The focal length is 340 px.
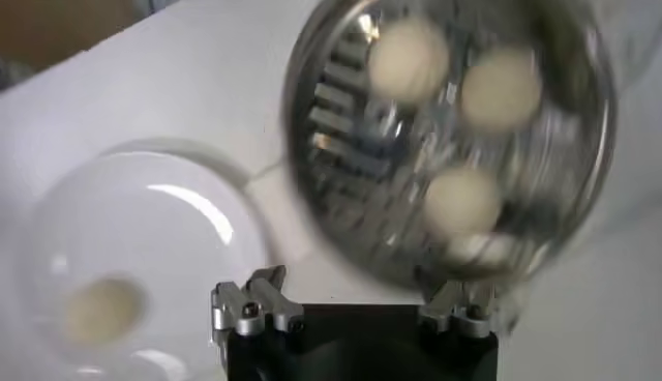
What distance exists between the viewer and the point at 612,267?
40.3cm

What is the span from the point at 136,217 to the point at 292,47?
12.34 inches

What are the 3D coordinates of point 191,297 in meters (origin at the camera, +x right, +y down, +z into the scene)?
(-0.203, 0.150, 0.479)

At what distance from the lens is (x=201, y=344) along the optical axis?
1.588ft

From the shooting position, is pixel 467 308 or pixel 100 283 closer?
pixel 467 308

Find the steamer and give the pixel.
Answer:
[559,196]

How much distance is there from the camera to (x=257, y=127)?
46.6 cm

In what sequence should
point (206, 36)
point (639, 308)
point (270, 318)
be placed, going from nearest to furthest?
point (270, 318)
point (639, 308)
point (206, 36)

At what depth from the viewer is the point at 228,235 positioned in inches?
18.65

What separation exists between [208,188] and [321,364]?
38.0 centimetres

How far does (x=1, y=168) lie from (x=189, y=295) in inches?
11.25

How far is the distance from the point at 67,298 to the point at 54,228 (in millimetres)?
98

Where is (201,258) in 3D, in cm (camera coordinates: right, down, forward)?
(-18.8, 9.3, 47.4)

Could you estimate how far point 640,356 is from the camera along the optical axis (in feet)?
1.17

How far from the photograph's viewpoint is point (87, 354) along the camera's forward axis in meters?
0.47

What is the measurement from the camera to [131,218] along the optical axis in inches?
17.89

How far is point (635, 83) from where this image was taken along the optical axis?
0.54 m

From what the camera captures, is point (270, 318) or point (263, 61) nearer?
point (270, 318)
